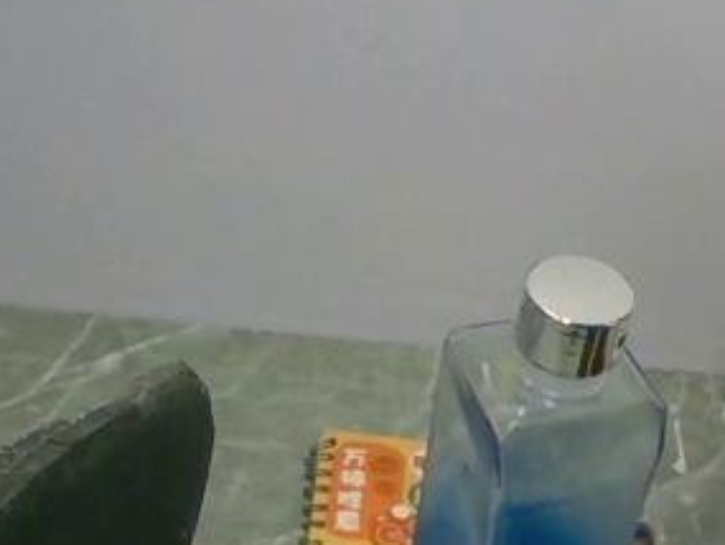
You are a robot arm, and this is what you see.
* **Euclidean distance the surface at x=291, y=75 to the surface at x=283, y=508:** 25.0 centimetres
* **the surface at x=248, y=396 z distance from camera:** 71.4 centimetres
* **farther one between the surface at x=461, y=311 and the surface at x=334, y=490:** The surface at x=461, y=311
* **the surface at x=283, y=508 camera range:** 64.8 centimetres
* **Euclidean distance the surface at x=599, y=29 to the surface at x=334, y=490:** 30.5 centimetres
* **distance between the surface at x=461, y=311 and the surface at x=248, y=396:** 15.1 centimetres
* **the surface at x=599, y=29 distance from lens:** 61.7 centimetres
